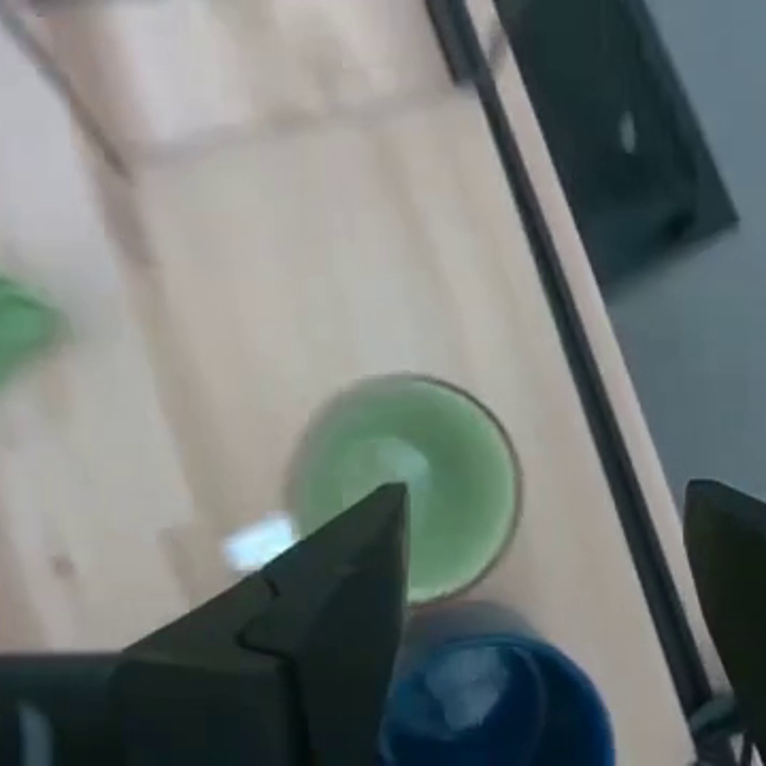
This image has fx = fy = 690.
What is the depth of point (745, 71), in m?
1.47
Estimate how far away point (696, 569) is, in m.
0.10
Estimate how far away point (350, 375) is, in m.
0.37
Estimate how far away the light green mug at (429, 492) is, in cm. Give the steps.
True size ~ 8.7 cm
Edge pixels: (316, 421), (507, 541)
Apparent size = sqrt((507 - 316)**2 + (541 - 421)**2) = 226 px
Depth = focal length * true size / apparent size = 690 * 8.7 / 226 = 26.6 cm
